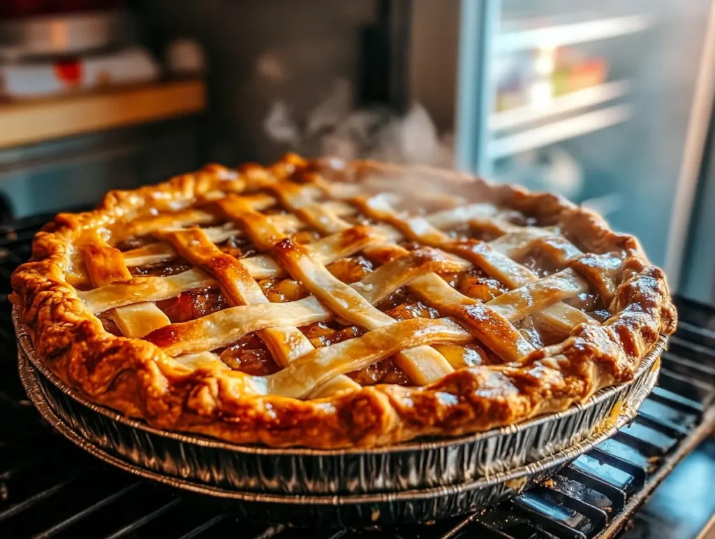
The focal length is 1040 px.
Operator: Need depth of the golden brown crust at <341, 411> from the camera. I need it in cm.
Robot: Depth: 36.5 cm.
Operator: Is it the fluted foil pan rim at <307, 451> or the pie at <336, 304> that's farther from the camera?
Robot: The pie is farther.
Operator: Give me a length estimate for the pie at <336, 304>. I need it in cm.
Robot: Around 27.3 cm long.
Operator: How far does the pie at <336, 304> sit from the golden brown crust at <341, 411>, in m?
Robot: Around 0.077 m.
